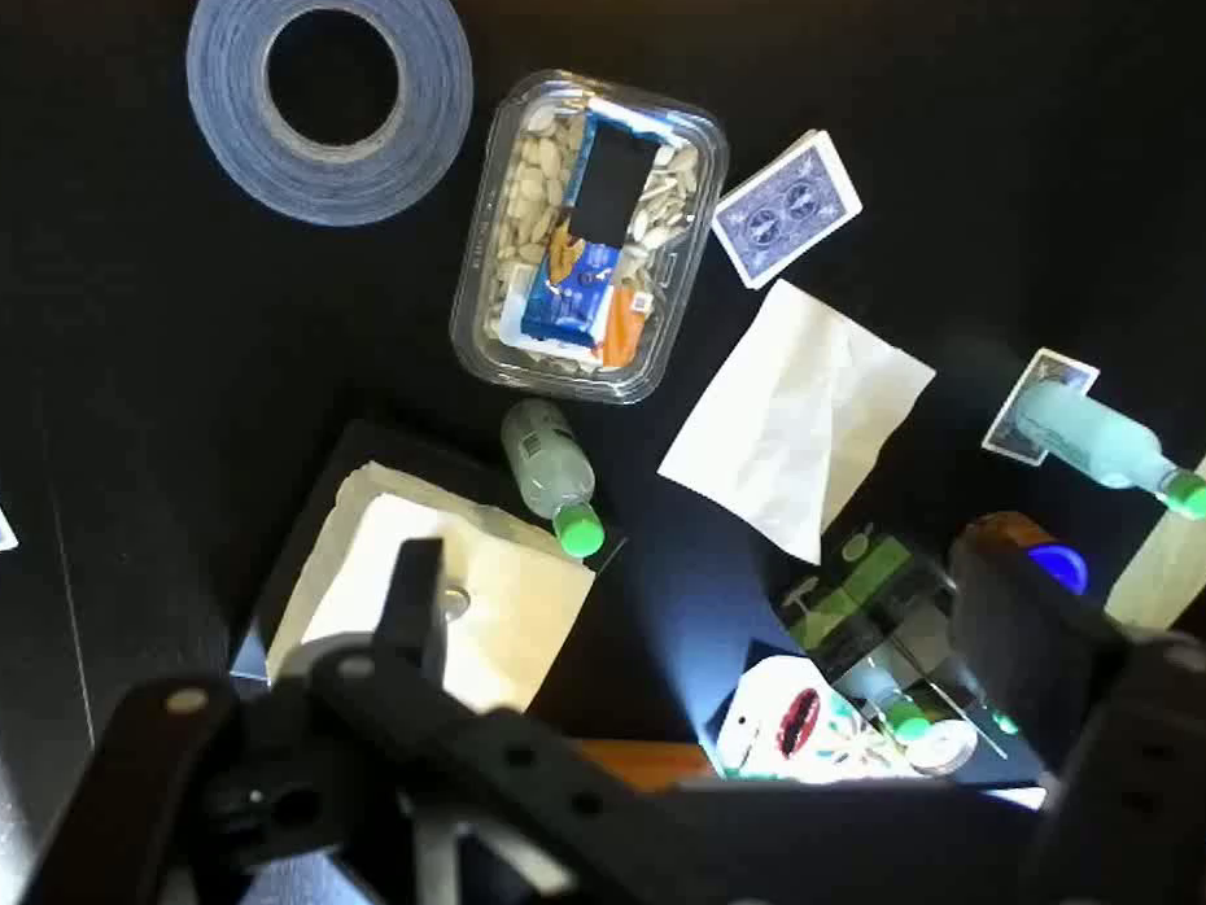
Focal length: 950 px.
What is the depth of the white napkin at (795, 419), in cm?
70.4
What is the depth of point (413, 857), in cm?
10.0
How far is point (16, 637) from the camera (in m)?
0.69
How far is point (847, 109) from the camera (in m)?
0.63
